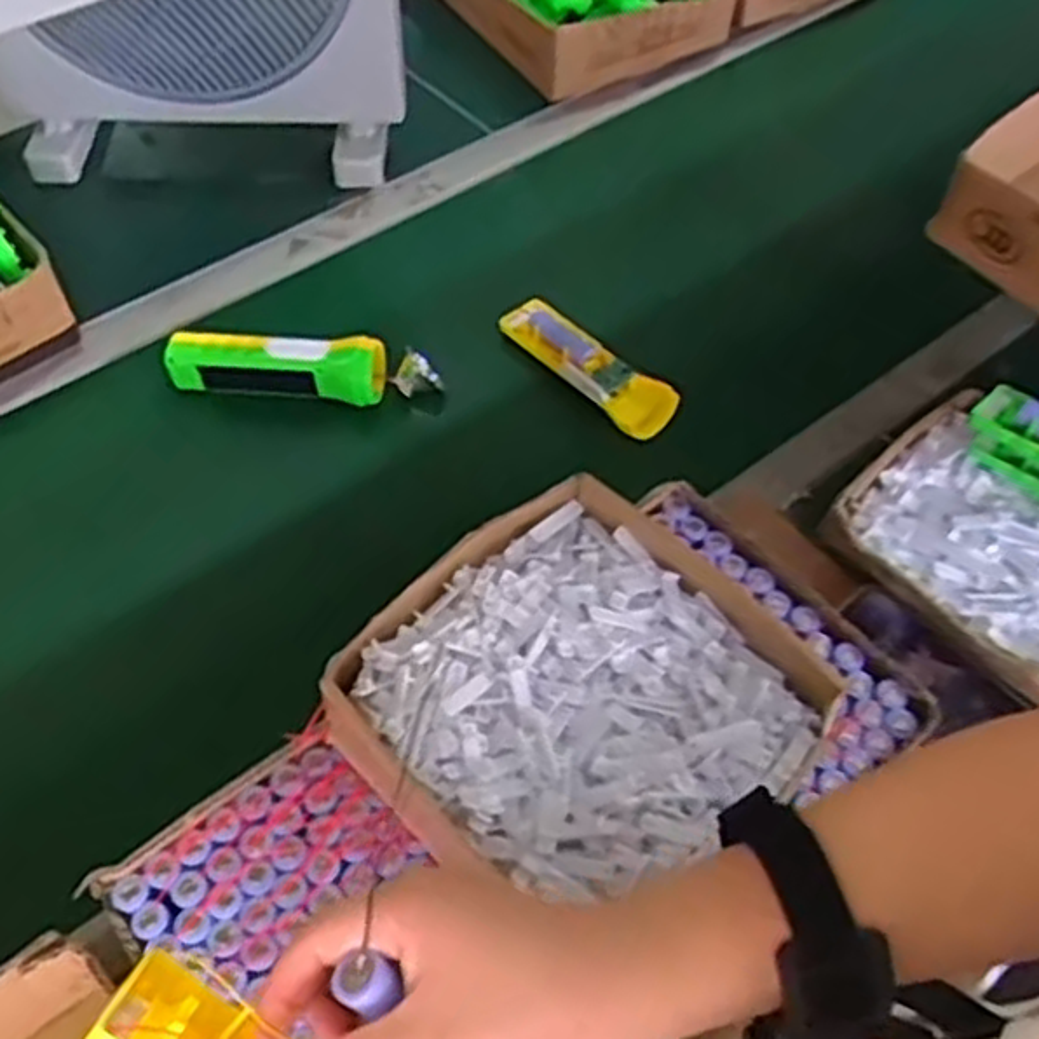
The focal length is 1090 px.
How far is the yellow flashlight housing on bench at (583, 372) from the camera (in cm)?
86.8
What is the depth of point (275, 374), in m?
0.825
